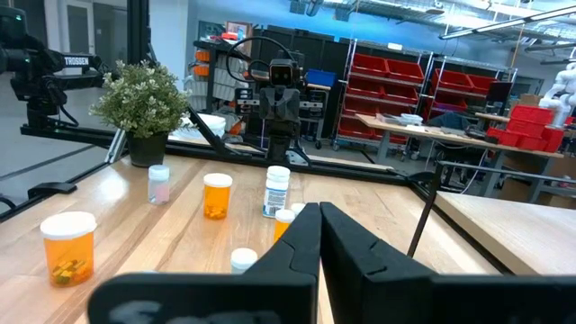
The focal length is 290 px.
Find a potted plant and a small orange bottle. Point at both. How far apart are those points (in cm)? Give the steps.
Potted plant: at (142, 104), depth ≈ 54.8 cm
Small orange bottle: at (67, 229), depth ≈ 28.5 cm
Offset in the image plane ≈ 18.5 cm
Depth offset = 54.8 − 28.5 = 26.3 cm
Straight-line distance = √(offset in the image plane² + depth offset²) = √(18.5² + 26.3²) = 32.2 cm
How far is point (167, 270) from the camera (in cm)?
34.4
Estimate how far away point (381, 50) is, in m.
4.337
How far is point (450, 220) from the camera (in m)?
0.592
